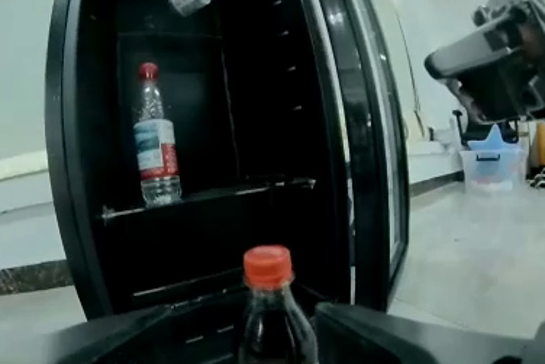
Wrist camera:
Query: What's the distance from my viewpoint to the soda bottle near <155, 151>? Round it. Answer in a sentence.
Result: I'd estimate 31 cm.
Query: What's the soda bottle near <155, 151>'s width? Round it. Tell me briefly.
Result: Roughly 6 cm.
